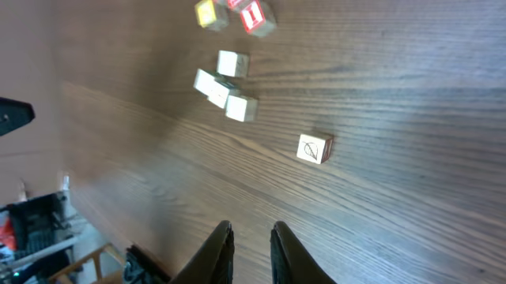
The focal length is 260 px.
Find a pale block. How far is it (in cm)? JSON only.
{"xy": [315, 142], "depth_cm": 29.1}
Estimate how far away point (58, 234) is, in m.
3.05
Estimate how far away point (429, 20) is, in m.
0.24
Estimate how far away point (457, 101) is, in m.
0.23
